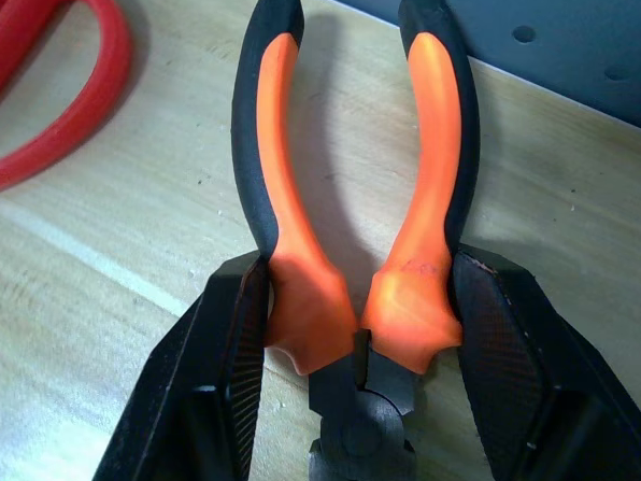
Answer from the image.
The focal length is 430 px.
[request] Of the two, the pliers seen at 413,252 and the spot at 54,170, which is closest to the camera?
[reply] pliers seen at 413,252
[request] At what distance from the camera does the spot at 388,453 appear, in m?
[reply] 0.084
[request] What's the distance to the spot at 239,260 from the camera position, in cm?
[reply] 8.8
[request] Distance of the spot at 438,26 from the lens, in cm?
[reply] 10.4
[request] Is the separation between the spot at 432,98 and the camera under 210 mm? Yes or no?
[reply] yes
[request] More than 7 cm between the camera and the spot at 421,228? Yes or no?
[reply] yes
